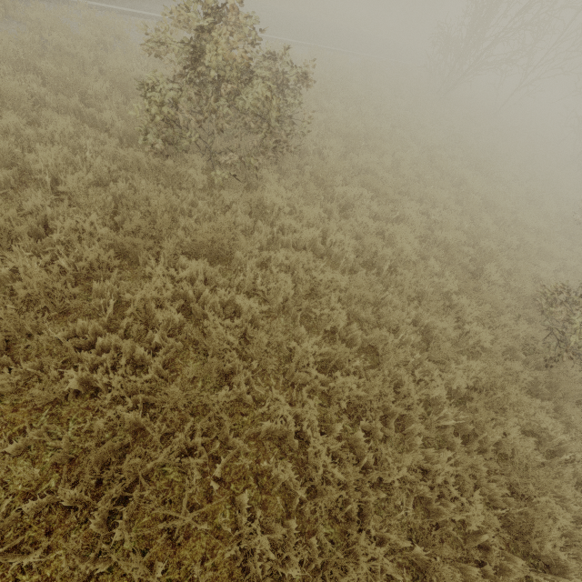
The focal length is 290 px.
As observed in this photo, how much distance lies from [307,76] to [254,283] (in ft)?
17.7

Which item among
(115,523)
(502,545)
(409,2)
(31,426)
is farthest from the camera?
(409,2)

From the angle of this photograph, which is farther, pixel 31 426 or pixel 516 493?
pixel 516 493

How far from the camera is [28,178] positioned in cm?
498

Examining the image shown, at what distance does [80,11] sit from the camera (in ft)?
32.1

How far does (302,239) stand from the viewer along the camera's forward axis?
19.1ft

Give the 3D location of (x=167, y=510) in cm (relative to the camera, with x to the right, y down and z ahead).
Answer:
(-119, 212, 281)

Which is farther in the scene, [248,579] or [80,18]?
[80,18]

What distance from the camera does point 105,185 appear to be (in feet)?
18.0

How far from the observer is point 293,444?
3.54 m

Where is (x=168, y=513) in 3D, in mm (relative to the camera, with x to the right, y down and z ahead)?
(-1116, 2028, 2654)

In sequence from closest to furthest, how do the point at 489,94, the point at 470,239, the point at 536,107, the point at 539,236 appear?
the point at 470,239 < the point at 539,236 < the point at 489,94 < the point at 536,107

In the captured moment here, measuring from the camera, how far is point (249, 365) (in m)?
4.03

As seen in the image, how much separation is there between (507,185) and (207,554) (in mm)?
15223

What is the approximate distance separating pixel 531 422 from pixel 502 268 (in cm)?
420

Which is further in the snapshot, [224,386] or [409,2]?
[409,2]

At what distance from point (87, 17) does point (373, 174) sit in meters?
10.3

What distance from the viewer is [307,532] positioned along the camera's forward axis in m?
3.19

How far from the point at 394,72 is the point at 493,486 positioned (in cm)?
2375

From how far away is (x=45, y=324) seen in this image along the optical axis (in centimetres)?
351

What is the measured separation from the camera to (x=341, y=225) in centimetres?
639

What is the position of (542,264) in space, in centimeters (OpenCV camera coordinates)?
(721, -77, 834)
